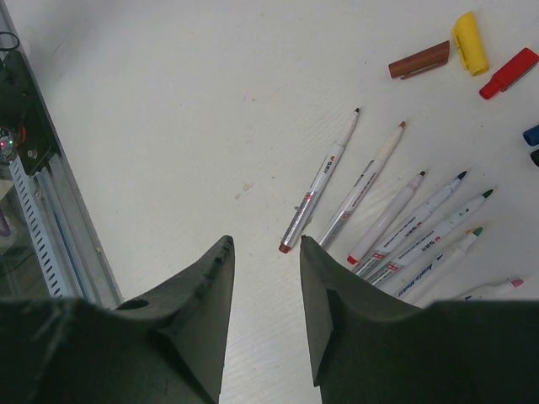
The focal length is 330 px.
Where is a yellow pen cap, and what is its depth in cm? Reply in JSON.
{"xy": [466, 37], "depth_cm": 22.1}
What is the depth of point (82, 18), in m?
0.428
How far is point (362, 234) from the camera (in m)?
0.257
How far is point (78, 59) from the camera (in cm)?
42.8
